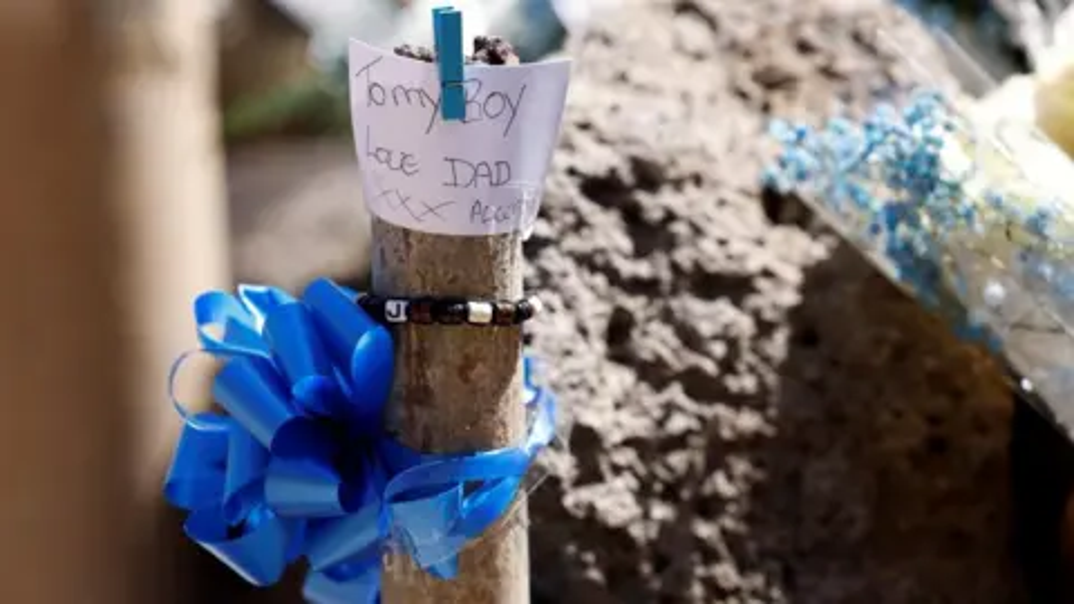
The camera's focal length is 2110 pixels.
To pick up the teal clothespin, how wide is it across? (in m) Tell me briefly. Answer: Probably around 0.008 m.
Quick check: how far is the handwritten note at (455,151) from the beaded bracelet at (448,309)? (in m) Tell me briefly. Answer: About 0.055 m apart.
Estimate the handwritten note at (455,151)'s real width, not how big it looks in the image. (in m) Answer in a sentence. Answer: I'd say 0.067 m.
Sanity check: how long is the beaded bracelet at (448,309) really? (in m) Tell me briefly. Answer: Probably 0.062 m.
